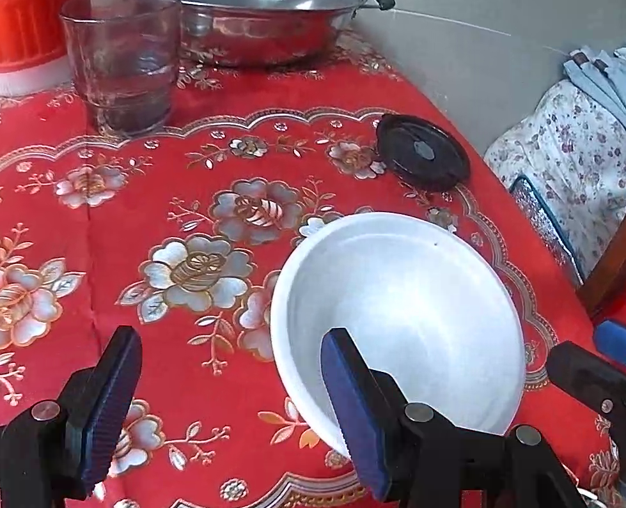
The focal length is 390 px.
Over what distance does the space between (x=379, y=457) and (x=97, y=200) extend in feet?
0.747

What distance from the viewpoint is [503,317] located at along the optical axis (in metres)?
0.190

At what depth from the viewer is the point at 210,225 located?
23.4cm

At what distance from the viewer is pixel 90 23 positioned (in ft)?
0.600

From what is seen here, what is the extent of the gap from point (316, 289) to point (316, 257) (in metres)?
0.015

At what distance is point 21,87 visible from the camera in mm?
265

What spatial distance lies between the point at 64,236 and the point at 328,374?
18.4cm

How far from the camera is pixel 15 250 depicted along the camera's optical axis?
0.616ft

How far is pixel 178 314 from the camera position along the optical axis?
195 mm

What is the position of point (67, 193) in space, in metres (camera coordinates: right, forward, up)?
(-0.160, 0.222, 0.040)

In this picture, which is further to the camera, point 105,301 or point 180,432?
point 105,301

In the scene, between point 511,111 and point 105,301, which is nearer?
point 105,301

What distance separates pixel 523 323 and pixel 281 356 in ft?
0.613

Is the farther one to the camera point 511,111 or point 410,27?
point 511,111

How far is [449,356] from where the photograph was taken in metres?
0.208

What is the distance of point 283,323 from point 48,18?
326mm

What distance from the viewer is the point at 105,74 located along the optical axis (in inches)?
8.61

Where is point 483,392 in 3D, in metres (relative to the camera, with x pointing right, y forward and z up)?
(0.089, 0.178, -0.068)

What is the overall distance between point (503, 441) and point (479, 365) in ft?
0.394

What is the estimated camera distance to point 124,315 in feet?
0.611

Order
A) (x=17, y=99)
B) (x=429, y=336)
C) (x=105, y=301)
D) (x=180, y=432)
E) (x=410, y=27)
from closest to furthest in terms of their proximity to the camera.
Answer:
(x=180, y=432)
(x=105, y=301)
(x=429, y=336)
(x=17, y=99)
(x=410, y=27)

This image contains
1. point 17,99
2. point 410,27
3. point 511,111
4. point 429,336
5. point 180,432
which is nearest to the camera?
point 180,432

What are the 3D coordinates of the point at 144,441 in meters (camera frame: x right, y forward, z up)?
(-0.073, 0.153, -0.087)
